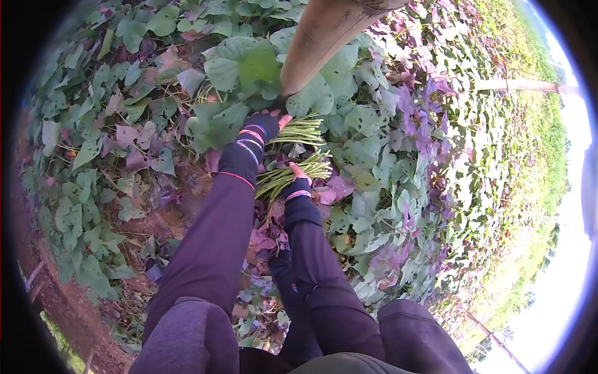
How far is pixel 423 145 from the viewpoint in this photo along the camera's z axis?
1.961 ft

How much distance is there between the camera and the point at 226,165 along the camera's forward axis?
0.32 m

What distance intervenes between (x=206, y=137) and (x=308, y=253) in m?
0.38

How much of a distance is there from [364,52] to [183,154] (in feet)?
2.45

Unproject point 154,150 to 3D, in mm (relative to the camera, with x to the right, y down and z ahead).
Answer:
(-537, -146, 522)

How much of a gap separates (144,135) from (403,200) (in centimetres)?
98.9

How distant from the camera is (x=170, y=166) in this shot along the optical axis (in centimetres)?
56.8

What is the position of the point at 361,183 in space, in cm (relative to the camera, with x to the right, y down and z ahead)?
(17.8, -2.5, 57.1)

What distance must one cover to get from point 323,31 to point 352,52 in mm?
320

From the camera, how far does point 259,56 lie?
303 millimetres

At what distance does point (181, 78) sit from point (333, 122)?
0.54 m

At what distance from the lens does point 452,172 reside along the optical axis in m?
0.84

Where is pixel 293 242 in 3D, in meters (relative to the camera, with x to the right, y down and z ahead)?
(-0.022, 0.105, 0.382)

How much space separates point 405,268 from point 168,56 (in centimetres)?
130.0

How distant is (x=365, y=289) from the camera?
0.61m

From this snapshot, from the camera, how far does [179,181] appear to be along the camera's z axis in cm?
65.6

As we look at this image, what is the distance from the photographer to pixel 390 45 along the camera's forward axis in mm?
609

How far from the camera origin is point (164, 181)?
0.61 metres
